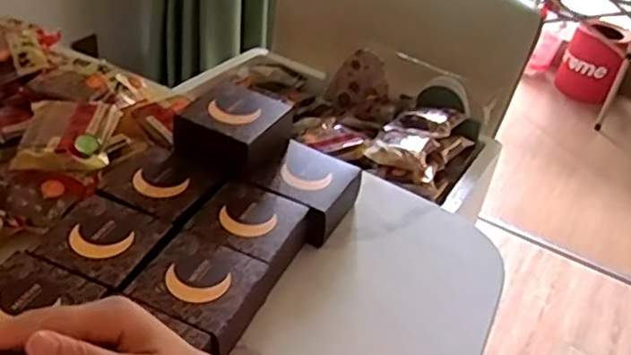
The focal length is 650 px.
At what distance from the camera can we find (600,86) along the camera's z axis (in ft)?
7.302

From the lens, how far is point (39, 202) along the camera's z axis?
1.899 ft

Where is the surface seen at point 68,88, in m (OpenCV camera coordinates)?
(-0.261, -0.094, 0.689)

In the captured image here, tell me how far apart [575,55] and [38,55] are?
6.596 feet

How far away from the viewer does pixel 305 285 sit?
0.589 m

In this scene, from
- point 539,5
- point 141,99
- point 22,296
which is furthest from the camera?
point 539,5

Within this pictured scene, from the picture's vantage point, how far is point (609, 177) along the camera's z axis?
6.469 feet

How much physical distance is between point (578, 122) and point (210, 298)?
1960 millimetres

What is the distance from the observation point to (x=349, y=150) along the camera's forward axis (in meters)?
0.894

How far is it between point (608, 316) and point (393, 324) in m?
1.206

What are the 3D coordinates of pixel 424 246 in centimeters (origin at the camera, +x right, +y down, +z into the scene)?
(10.6, 6.7, 63.6)

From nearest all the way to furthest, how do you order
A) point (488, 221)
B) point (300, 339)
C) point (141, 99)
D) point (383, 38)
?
point (300, 339) → point (141, 99) → point (383, 38) → point (488, 221)

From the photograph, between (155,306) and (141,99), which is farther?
(141,99)

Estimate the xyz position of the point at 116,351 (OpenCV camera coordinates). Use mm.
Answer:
(-106, 93, 348)

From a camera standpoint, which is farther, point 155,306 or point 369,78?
point 369,78

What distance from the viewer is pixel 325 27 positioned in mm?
1149

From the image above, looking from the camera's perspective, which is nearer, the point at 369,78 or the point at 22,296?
the point at 22,296

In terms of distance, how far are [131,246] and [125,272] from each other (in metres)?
0.026

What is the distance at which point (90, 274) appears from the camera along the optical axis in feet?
1.652

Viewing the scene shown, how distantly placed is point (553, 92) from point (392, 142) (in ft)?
5.316

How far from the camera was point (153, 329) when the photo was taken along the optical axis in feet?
1.210

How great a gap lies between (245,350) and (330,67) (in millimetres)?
717

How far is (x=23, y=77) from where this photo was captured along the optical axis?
2.337 ft
